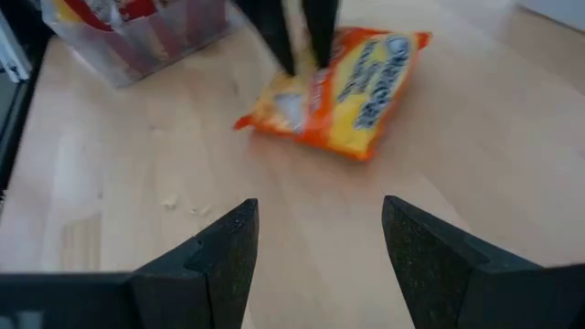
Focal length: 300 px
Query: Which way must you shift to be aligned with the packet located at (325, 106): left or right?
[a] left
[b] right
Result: [b]
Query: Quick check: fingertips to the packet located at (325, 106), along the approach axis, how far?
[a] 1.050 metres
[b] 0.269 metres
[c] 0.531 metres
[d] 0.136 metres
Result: [d]
